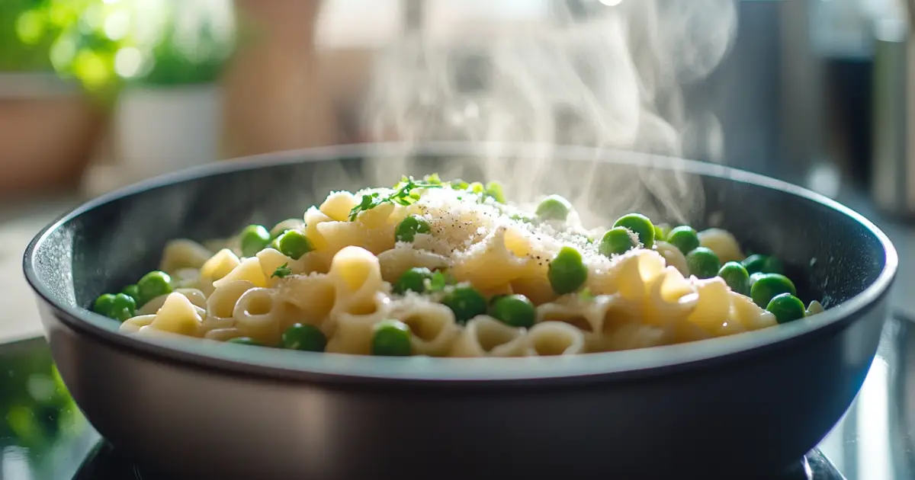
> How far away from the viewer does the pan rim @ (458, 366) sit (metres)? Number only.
0.370
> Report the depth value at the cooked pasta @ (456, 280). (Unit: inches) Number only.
18.4
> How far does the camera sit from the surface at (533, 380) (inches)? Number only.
14.3
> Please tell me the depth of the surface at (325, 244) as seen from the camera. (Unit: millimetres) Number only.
503
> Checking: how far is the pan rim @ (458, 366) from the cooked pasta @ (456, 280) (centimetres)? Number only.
9.9
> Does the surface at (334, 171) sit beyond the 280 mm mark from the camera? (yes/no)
Yes.
